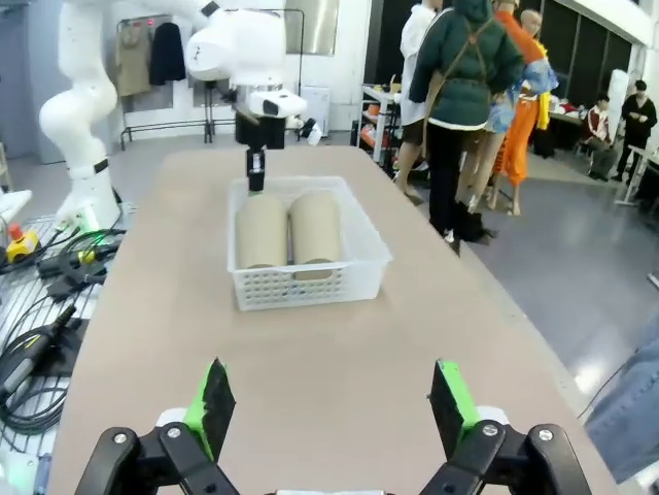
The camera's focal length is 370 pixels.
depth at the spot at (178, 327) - 45.1cm
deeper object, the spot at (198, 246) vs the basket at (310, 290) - the spot at (198, 246)
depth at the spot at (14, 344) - 51.5cm
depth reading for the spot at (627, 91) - 337.4cm
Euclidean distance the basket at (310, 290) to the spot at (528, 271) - 202.7cm
